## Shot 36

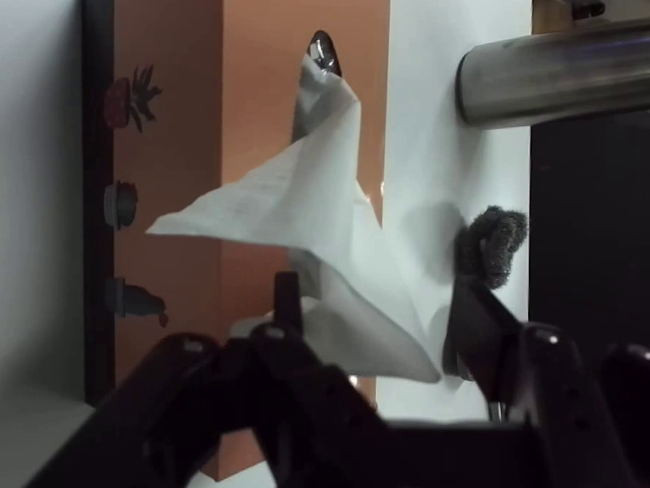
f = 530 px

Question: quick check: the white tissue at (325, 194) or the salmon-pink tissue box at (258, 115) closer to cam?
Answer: Closer: the white tissue

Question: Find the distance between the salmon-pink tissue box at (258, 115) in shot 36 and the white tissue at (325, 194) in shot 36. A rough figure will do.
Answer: Approximately 77 mm.

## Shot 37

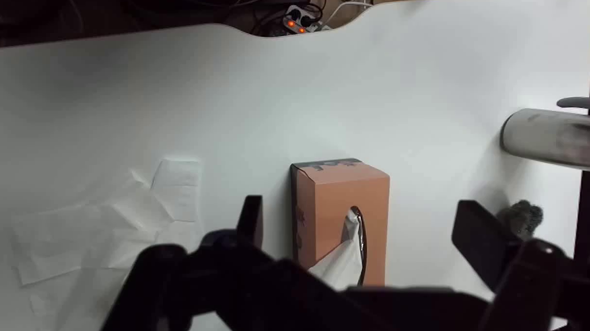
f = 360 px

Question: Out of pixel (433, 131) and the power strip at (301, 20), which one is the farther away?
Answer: Pixel (433, 131) is deeper.

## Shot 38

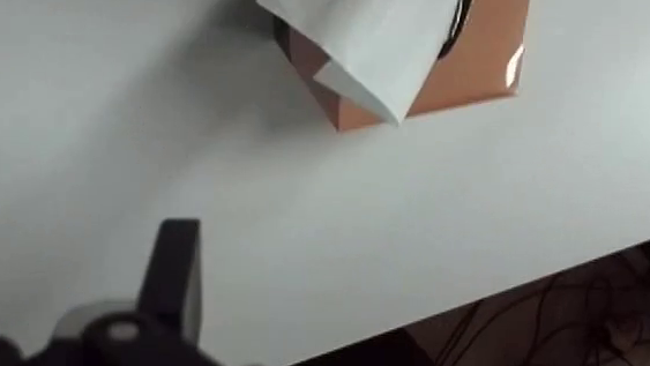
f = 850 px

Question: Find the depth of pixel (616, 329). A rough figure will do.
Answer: Somewhere near 2380 mm.

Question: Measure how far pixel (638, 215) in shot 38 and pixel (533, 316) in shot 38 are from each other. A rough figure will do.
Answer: About 1456 mm.

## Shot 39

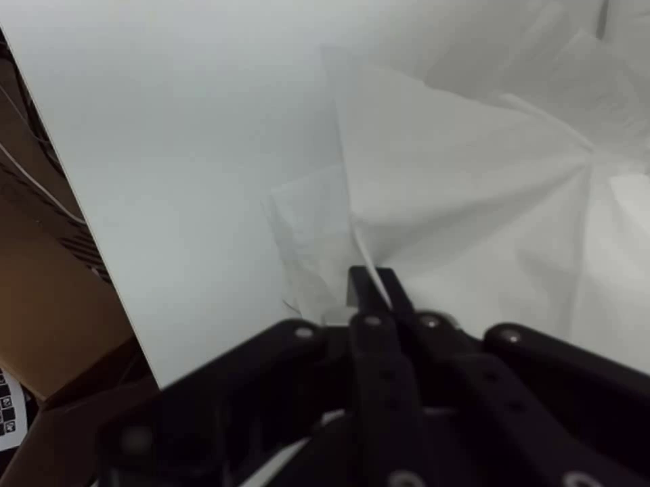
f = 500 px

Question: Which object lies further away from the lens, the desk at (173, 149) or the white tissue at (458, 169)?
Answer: The desk, by depth.

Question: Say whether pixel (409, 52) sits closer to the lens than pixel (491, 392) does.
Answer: No

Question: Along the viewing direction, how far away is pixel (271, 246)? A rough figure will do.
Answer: 317 mm from the camera.

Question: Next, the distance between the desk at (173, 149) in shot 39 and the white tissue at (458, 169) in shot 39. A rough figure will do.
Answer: Just about 183 mm.

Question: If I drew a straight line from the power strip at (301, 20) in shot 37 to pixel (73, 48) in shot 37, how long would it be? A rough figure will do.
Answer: Somewhere around 323 mm.

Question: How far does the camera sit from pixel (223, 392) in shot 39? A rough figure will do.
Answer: 96 mm, roughly.

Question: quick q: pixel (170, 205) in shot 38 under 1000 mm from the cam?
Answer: Yes

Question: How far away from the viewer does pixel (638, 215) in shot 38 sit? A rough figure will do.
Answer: I'd say 828 mm.

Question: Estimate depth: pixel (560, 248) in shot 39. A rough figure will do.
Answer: Estimated at 267 mm.

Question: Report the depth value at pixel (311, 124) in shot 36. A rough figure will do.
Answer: 245 mm from the camera.

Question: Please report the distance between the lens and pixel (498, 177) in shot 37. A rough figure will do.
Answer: 729 mm from the camera.

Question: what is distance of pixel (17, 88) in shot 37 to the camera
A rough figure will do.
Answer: It's about 465 mm away.

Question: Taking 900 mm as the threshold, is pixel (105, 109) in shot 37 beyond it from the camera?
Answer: No

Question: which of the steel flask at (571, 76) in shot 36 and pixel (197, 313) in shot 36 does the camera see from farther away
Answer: The steel flask at (571, 76) in shot 36, I'd say.

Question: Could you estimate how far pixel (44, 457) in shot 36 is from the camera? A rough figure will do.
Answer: Approximately 277 mm.

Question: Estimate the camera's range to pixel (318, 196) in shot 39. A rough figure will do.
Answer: It's about 307 mm away.

